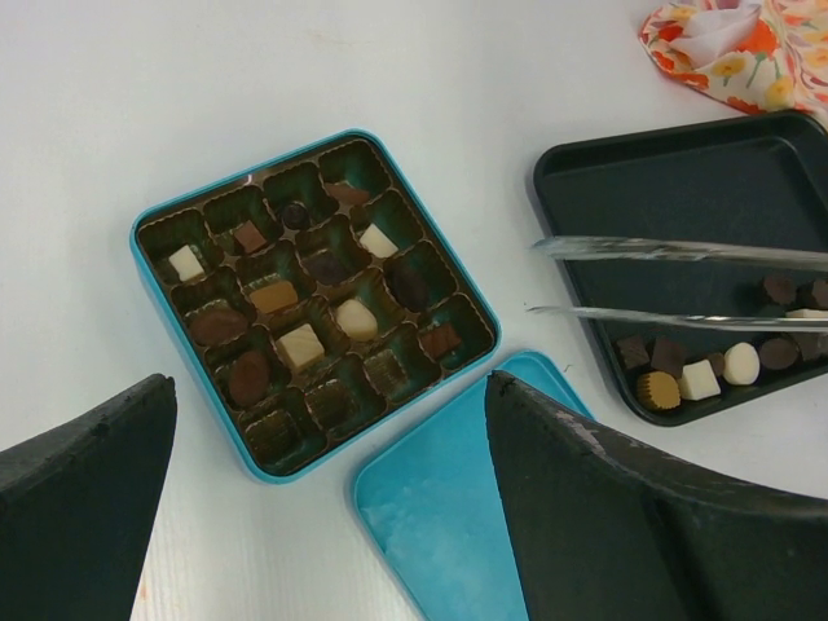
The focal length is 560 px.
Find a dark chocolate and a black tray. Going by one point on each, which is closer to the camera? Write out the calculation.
Dark chocolate: at (219, 324), depth ~ 35.7 cm
Black tray: at (736, 180), depth ~ 52.8 cm
Comparison: 35.7 < 52.8
Answer: dark chocolate
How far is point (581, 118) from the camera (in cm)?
51.1
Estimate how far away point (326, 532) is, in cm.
35.6
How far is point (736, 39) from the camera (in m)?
0.507
